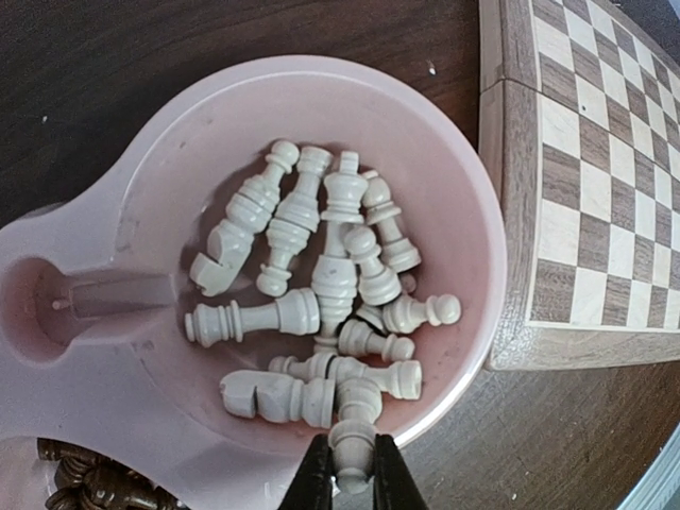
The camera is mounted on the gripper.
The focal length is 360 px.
Prompt: What's the distance to the spot at pixel (600, 264) from the camera position? (Unit: cm)
Response: 16.8

Prompt: I wonder if the spot at pixel (220, 421) is further away from the camera than the spot at pixel (184, 71).
Response: nope

Prompt: Straight-line distance, the spot at pixel (600, 264) to the spot at pixel (89, 236)? (Unit: cm)
Response: 23.4

Prompt: What's the length of the vector from the spot at pixel (87, 417) to the spot at pixel (220, 421)? (Unit: cm)
Response: 4.5

Prompt: camera to the spot at pixel (185, 180) longer than camera to the spot at pixel (87, 417)?
Response: yep

